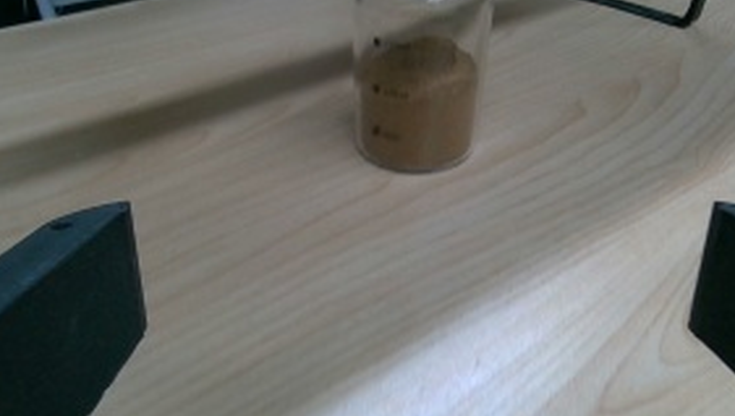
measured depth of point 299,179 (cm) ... 24
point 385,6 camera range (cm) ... 21
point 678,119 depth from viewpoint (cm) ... 28
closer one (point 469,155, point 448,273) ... point 448,273
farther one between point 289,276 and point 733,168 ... point 733,168
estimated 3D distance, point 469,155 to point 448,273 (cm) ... 7
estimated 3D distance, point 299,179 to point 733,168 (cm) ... 19
